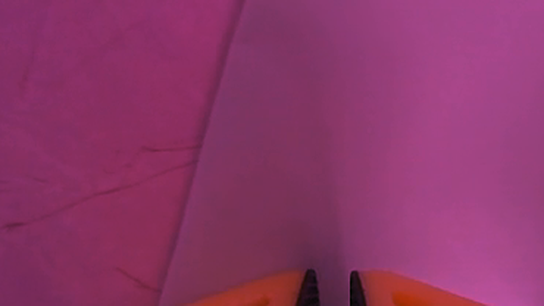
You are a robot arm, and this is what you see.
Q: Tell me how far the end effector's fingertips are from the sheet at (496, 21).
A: around 53 mm
